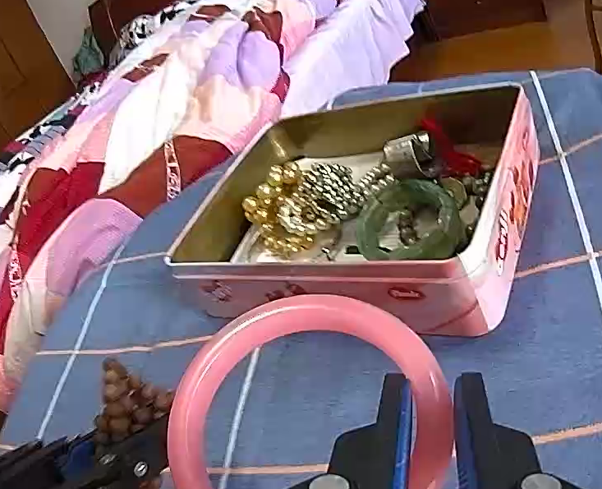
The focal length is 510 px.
**Question:** What's the camera depth reading for the point at [48, 50], in cm? Reply in plain English.
**Answer:** The depth of the point at [48, 50] is 322.4cm.

**Question:** Who's farther from the camera here, the point at [5, 185] or the tin near [342, 278]? Reply in plain English. Not visible? Then just say 'NOT_FOUND'.
**Answer:** Between the point at [5, 185] and the tin near [342, 278], the object deeper in the scene is the point at [5, 185].

**Question:** Which one is deeper in the image, the point at [287, 94] or the point at [9, 366]? Reply in plain English.
**Answer:** Depth comparison of the point at [9, 366] and the point at [287, 94]: the farther is the point at [287, 94].

